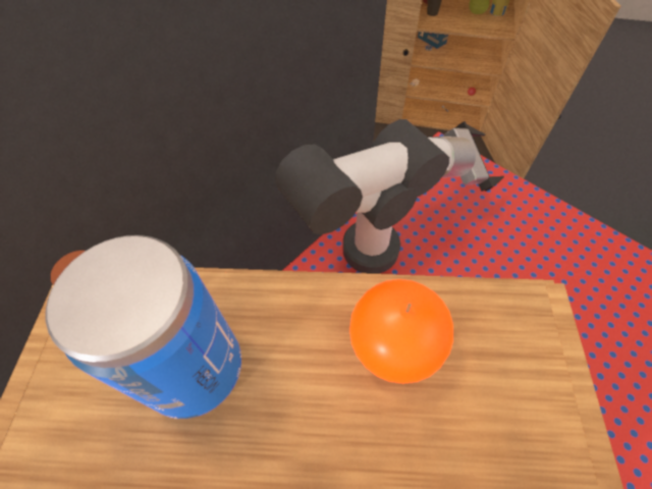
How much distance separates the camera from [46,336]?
1.147ft

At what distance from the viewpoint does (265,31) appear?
67.4cm

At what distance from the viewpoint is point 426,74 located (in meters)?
2.055

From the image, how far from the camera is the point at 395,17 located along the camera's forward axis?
1.666 metres

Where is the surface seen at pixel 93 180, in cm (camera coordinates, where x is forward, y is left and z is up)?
(59.9, 33.8, 9.3)

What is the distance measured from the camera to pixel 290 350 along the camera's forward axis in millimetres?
339

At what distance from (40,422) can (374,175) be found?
445 millimetres

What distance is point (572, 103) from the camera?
2.173m

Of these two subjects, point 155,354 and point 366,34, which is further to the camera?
point 366,34

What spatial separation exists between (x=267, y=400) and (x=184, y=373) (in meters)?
0.097

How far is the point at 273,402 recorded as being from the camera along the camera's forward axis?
1.040ft

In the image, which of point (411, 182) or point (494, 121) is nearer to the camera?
point (411, 182)

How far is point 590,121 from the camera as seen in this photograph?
209.5cm

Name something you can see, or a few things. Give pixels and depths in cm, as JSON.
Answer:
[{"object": "jar", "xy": [145, 326], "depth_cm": 20.5}]

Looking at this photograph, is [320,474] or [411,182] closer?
[320,474]

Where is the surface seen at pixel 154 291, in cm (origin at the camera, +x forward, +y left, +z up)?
(21.5, 8.9, -2.5)

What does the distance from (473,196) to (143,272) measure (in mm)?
780

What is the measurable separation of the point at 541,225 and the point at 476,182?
198mm
